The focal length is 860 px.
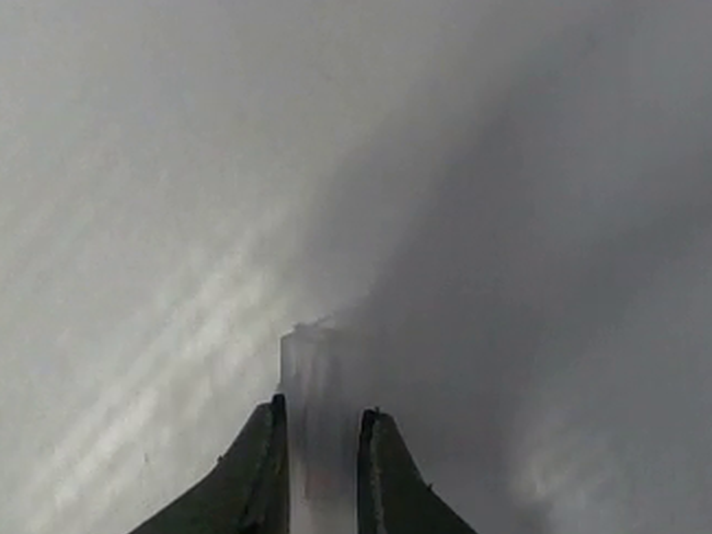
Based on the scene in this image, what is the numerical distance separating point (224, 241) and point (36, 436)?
0.167 ft

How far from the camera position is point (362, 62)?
0.460ft

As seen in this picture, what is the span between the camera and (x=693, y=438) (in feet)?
0.47

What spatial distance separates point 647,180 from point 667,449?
0.05m

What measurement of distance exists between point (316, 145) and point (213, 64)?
0.02m

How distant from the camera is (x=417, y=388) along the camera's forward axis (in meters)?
0.15

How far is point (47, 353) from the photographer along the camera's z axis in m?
0.15

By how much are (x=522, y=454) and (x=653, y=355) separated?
1.10 inches

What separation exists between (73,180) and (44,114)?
0.038ft

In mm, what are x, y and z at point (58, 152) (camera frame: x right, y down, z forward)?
(-50, -19, 147)

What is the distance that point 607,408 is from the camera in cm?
14.5

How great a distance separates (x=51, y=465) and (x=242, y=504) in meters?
0.07

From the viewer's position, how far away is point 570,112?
13.8 centimetres

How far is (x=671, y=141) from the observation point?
138 millimetres

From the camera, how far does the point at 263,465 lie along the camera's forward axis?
0.11 metres

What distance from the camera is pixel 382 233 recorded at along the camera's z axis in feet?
0.47

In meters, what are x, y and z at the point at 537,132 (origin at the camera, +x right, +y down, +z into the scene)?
(0.029, -0.022, 0.139)

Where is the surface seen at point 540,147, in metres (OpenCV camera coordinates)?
(0.030, -0.019, 0.140)
